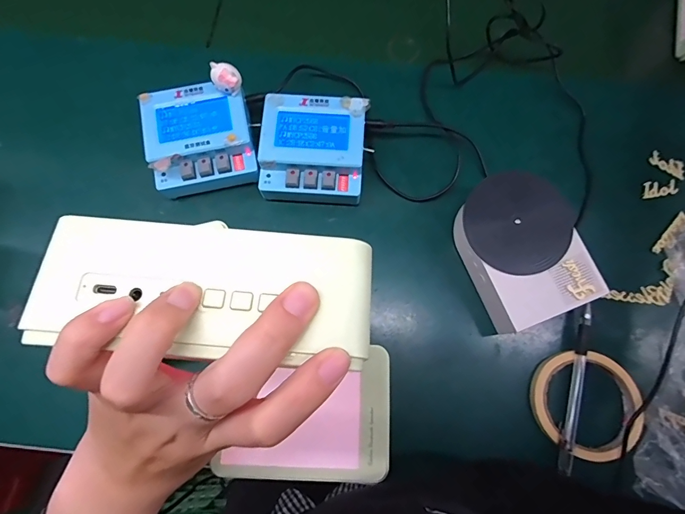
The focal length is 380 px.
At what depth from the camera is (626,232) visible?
40.0cm

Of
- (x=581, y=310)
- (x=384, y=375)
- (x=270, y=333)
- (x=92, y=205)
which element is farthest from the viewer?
(x=92, y=205)

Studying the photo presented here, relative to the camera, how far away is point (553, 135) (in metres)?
0.427

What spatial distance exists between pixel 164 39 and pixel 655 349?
0.639 meters

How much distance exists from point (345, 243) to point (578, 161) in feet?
1.222

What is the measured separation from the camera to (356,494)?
1.060ft

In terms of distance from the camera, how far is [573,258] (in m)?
0.344

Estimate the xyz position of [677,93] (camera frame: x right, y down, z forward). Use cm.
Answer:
(41.1, -20.1, 47.0)

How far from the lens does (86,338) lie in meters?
0.138

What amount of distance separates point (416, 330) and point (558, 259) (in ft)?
0.487

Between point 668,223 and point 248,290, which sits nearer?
point 248,290

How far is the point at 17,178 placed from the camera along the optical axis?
16.66 inches

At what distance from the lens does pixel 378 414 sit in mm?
307

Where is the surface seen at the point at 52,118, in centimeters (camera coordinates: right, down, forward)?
(-33.1, -15.9, 43.8)

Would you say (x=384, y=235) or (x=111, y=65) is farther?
(x=111, y=65)

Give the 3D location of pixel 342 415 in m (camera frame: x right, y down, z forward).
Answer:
(0.000, 0.133, 0.322)

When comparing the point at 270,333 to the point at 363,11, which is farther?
the point at 363,11

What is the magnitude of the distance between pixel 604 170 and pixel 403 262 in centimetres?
24.1

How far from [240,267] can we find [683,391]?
0.418 meters

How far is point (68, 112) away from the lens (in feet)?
1.446

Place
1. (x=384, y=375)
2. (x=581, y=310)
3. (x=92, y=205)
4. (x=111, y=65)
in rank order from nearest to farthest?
(x=384, y=375) < (x=581, y=310) < (x=92, y=205) < (x=111, y=65)

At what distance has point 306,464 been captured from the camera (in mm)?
303
